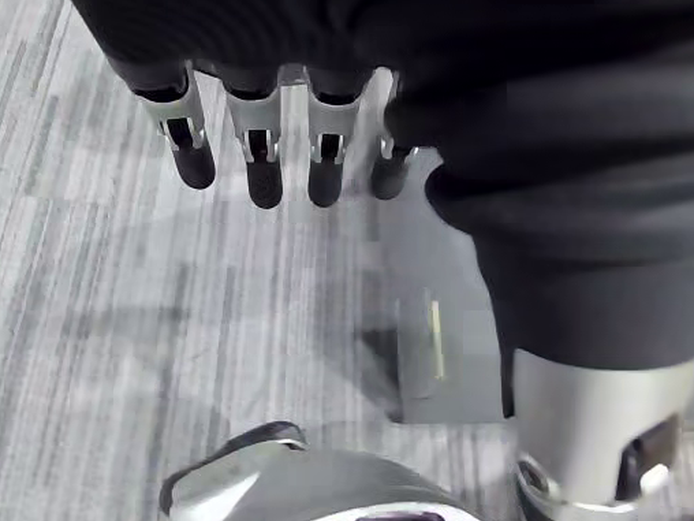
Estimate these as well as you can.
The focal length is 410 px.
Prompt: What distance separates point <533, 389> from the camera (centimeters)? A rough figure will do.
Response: approx. 9cm

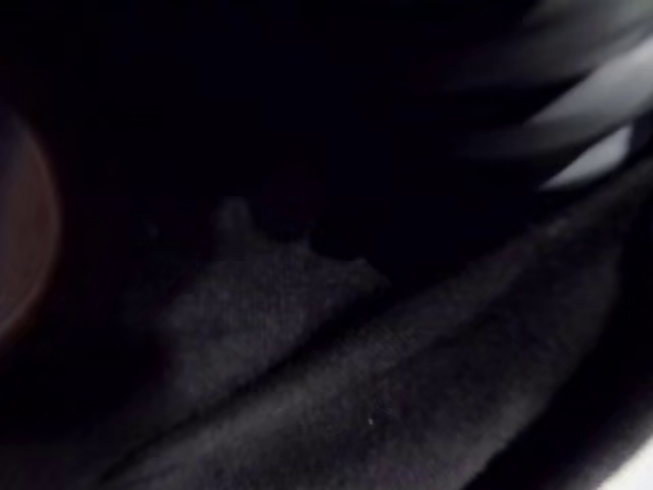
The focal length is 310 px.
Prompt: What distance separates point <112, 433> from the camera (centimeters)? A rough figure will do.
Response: approx. 11cm

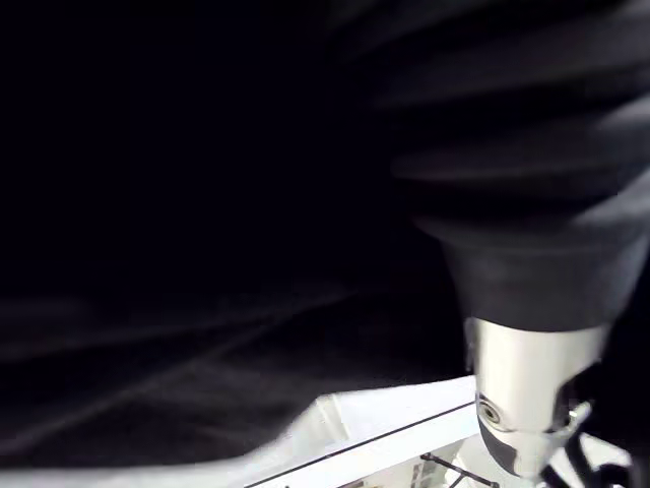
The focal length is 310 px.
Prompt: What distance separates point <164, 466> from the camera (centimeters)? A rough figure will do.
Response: approx. 13cm

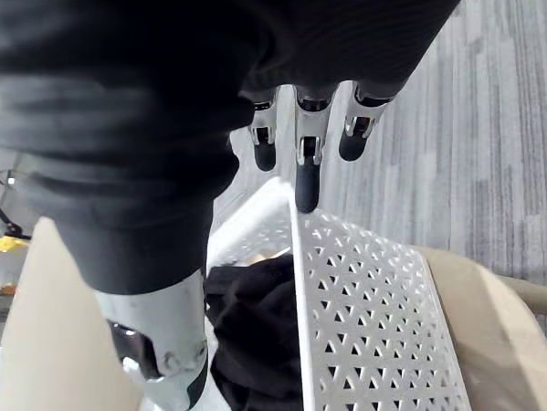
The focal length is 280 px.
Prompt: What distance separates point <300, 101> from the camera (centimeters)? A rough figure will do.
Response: approx. 12cm

